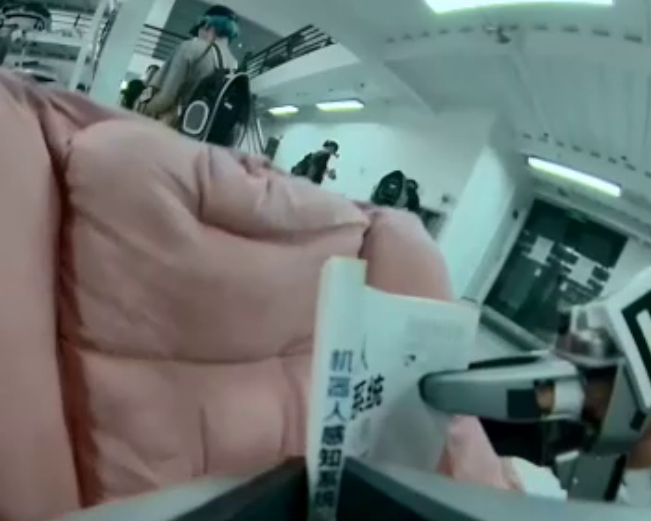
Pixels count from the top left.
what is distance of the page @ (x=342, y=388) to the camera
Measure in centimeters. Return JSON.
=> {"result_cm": 8.7}
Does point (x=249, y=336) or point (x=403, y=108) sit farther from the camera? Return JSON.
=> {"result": "point (x=403, y=108)"}
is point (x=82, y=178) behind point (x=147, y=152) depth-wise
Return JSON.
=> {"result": false}
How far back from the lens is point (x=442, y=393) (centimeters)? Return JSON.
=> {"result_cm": 16.3}
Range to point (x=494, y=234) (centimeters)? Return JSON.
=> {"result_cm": 420.1}
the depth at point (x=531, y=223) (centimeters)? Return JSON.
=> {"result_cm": 463.2}
